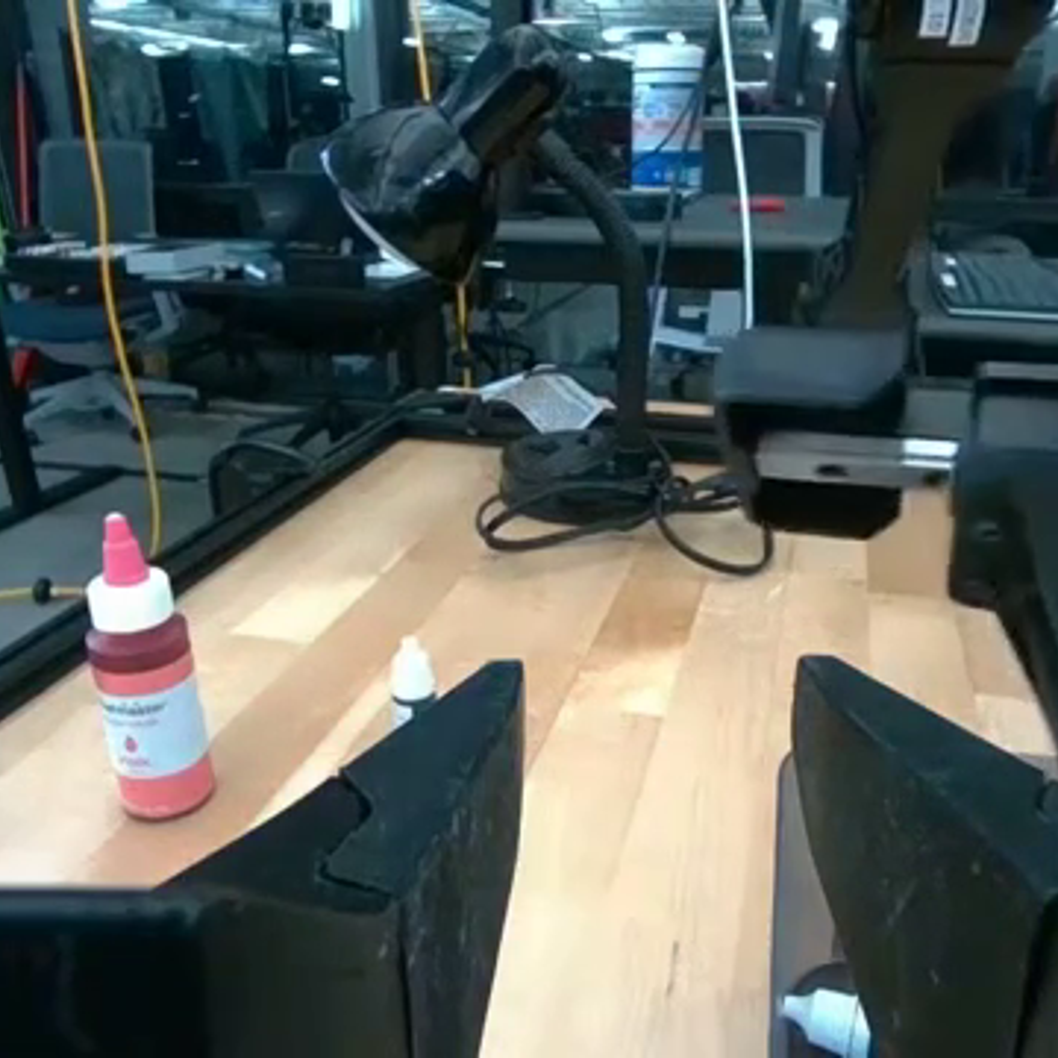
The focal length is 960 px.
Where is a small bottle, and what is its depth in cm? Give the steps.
Location: (139, 656)
Edges: (112, 515), (172, 814)
Apparent size = sqrt((172 - 112)**2 + (814 - 515)**2) = 305 px
True size ~ 11.8 cm
Depth = focal length * true size / apparent size = 960 * 11.8 / 305 = 37.1 cm
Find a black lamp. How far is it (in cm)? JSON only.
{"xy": [412, 160], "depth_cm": 61.0}
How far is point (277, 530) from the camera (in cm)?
63.4
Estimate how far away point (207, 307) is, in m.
2.53
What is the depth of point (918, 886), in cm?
7.6
